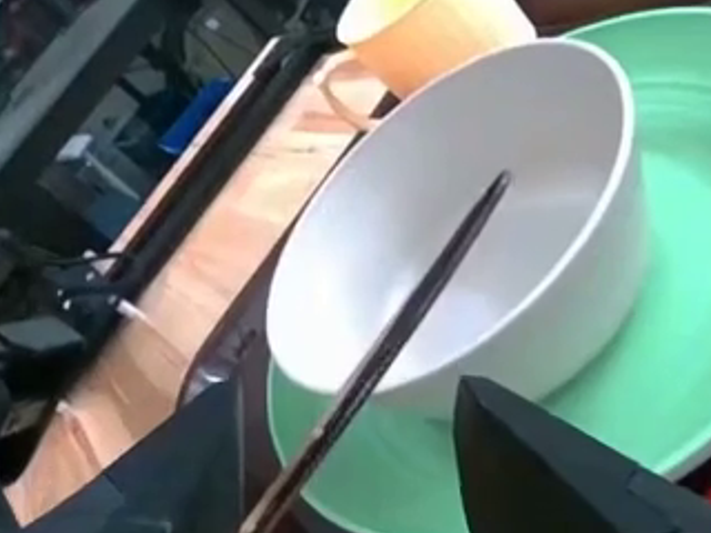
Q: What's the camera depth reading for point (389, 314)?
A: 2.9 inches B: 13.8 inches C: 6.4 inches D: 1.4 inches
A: B
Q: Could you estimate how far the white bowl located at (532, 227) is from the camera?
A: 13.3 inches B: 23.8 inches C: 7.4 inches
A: A
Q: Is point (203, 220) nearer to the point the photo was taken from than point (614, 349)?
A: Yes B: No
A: B
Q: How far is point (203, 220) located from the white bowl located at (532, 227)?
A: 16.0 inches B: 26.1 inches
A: A
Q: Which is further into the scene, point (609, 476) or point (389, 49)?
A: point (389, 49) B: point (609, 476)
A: A
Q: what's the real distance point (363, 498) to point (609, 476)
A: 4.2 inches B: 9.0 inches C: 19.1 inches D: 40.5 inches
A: B
